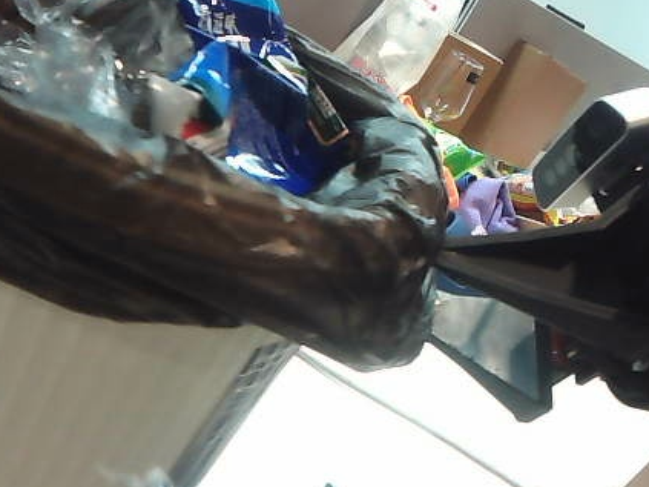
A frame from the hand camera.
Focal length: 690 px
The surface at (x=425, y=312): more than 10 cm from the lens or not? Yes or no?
Yes.
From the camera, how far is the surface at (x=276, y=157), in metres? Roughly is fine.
Roughly 0.26 m.
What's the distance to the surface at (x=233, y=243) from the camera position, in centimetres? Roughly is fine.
Roughly 17 cm.
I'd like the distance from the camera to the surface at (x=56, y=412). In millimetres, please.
Roughly 213 mm.
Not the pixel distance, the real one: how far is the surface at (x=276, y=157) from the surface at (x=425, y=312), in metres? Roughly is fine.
Roughly 0.09 m.
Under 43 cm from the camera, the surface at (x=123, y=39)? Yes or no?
Yes.
